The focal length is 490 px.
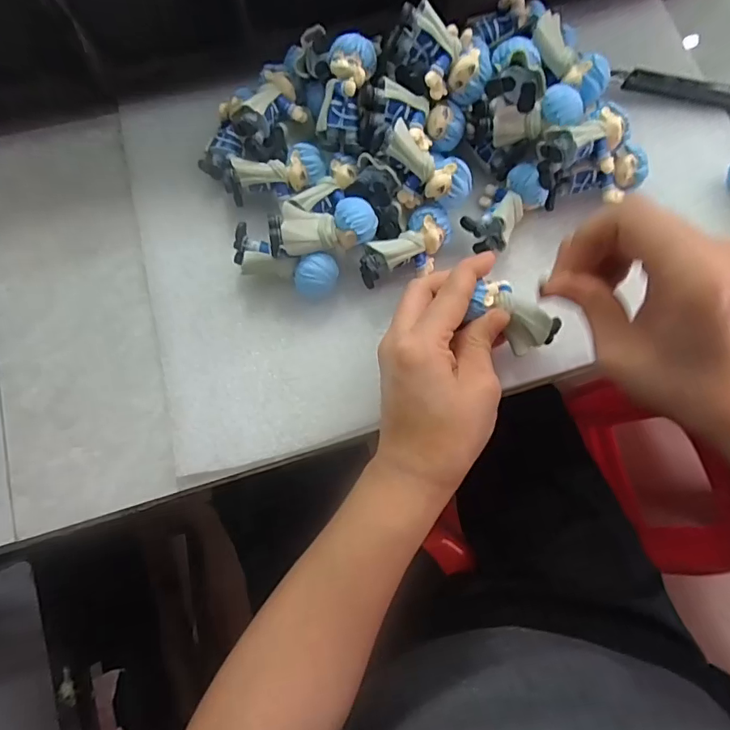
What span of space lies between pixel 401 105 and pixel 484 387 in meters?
0.172

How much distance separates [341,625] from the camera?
24.0 cm

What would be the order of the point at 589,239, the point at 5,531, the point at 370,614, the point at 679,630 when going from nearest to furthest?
the point at 589,239 → the point at 370,614 → the point at 5,531 → the point at 679,630

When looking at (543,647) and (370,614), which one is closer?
(370,614)

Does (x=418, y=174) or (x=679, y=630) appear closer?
(x=418, y=174)

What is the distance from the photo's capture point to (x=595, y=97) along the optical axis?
301 millimetres

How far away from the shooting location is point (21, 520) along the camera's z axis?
0.277 meters

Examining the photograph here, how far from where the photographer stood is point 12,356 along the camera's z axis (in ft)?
0.999

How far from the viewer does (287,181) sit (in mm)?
302

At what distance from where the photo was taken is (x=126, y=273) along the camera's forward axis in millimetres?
314

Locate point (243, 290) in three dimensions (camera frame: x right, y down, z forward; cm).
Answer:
(-7.7, -4.7, 30.8)

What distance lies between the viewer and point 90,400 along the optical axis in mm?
295

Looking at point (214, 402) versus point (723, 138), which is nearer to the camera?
point (214, 402)

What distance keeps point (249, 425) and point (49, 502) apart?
122 millimetres

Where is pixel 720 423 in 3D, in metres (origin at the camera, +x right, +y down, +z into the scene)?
(0.149, 0.025, 0.205)

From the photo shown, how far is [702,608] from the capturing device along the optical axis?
916 mm

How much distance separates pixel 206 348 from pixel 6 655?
61.5 cm

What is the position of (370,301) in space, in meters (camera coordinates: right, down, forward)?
(0.003, -0.040, 0.306)

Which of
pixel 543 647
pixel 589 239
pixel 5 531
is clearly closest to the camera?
pixel 589 239

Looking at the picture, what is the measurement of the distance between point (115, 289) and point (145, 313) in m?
0.027

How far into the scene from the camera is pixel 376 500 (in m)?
0.244

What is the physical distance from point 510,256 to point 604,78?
4.65 inches

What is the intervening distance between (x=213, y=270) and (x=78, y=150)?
14.3 centimetres
